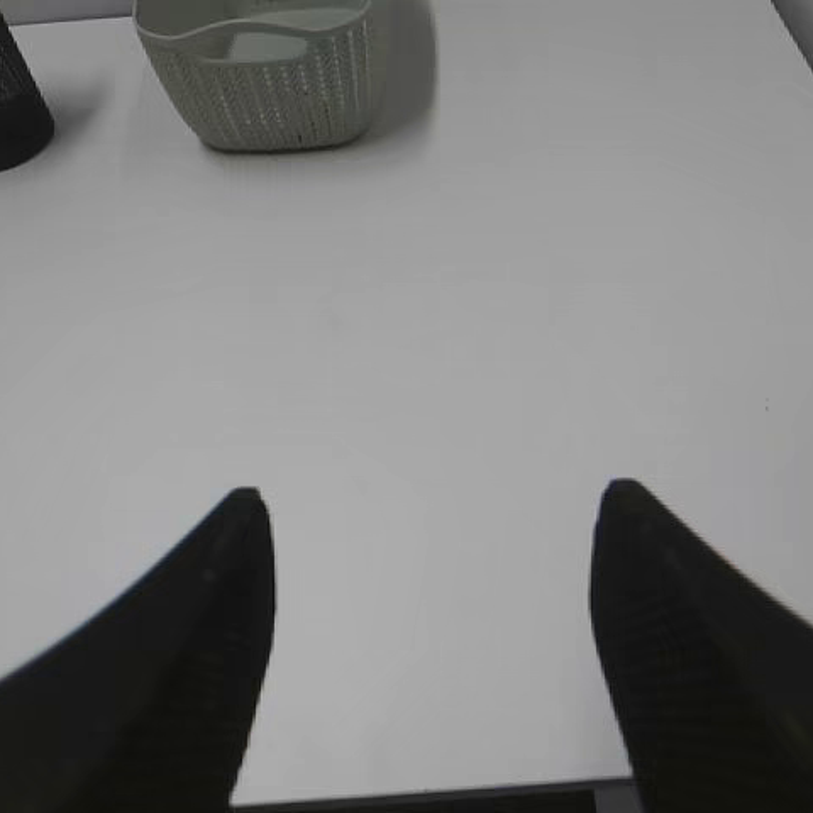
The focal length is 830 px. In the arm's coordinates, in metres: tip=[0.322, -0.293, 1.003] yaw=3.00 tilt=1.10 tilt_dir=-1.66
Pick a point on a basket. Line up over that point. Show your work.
Basket: pixel (278, 78)
Where the gripper would land: below the picture
Offset right in the picture ≈ -0.102 m
Offset up in the picture ≈ 0.387 m
Picture right, in the arm's axes = (cos(yaw), sin(yaw)) = (cos(3.00), sin(3.00)) = (-0.990, 0.141)
Picture up, in the arm's axes = (-sin(yaw), cos(yaw)) = (-0.141, -0.990)
Move = offset right × picture right + offset up × picture up = -0.102 × (-0.990, 0.141) + 0.387 × (-0.141, -0.990) = (0.046, -0.398) m
Goal = tip + move = (0.322, -0.293) + (0.046, -0.398) = (0.368, -0.691) m
Length of the move = √(0.046² + (-0.398)²) = 0.401 m
Lined up before moving (within 0.02 m)? 0.401 ≥ 0.02, so no
